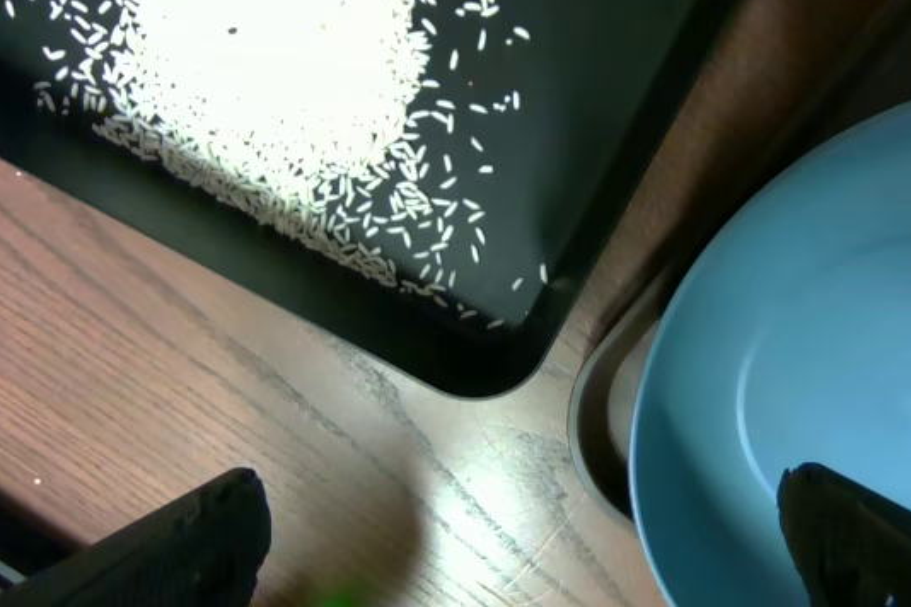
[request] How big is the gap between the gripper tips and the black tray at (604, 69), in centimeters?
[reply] The separation between the fingertips and the black tray at (604, 69) measures 14.6 cm.
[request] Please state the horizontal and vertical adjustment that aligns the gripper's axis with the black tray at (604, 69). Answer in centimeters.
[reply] To line the gripper up with the black tray at (604, 69) in its own frame, it should move 2.9 cm to the right and 6.1 cm up.
